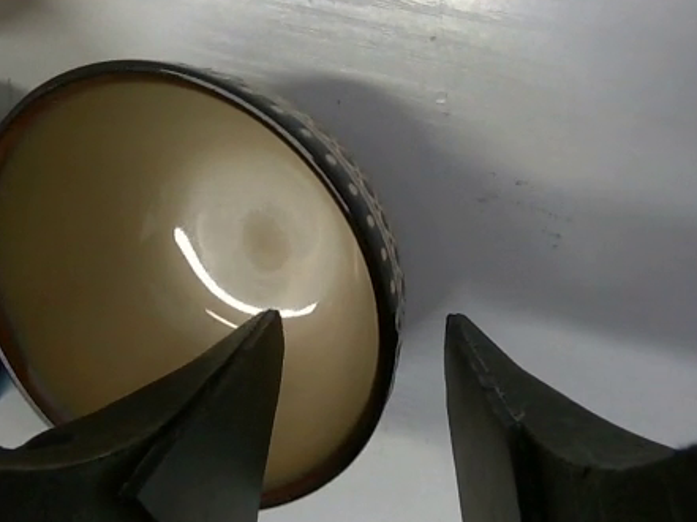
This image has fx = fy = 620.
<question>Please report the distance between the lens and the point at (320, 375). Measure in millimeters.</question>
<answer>about 174 mm</answer>
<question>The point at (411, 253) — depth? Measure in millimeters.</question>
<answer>about 184 mm</answer>
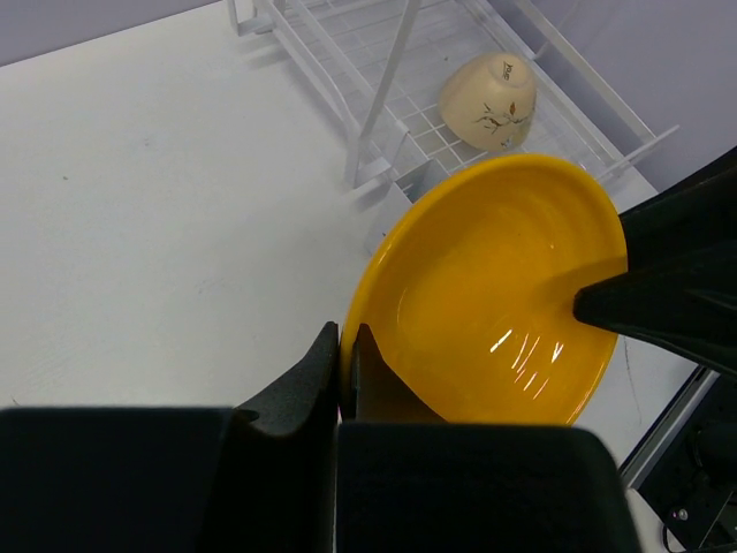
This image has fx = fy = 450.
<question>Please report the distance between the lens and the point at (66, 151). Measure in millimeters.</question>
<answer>about 429 mm</answer>
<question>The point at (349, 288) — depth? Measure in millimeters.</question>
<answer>about 453 mm</answer>
